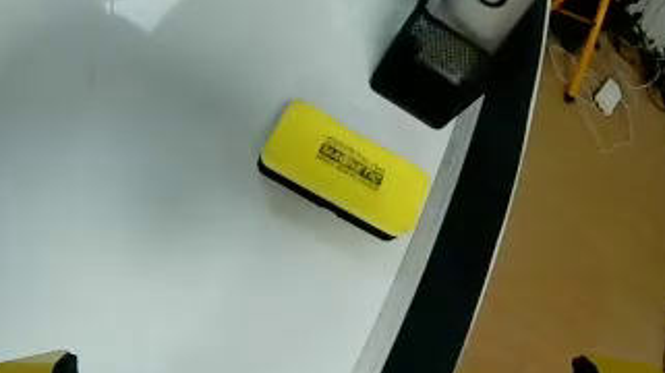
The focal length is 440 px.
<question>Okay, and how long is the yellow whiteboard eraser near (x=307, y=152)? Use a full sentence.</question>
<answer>The real-world length of the yellow whiteboard eraser near (x=307, y=152) comes to approximately 0.109 metres.</answer>
